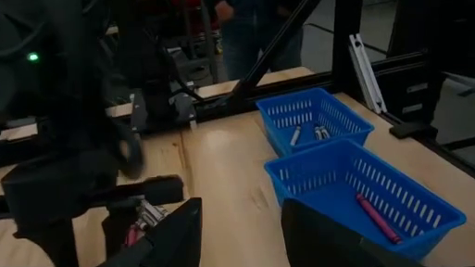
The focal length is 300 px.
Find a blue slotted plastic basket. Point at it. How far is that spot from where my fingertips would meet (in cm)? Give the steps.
Where the fingertips would meet: at (245, 213), depth ≈ 11.0 cm
Blue slotted plastic basket: at (319, 176), depth ≈ 36.8 cm
Ahead = object depth - fingertip depth = 36.8 - 11.0 = 25.8 cm
Right of the fingertips ≈ 11.5 cm
Down from the fingertips ≈ 0.0 cm
Distance = √(ahead² + right² + down²) = √(25.8² + 11.5² + 0.0²) = 28.2 cm
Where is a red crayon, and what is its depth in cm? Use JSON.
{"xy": [392, 235], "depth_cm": 29.5}
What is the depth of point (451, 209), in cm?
24.8
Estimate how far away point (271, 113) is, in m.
0.492
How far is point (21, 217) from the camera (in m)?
0.194
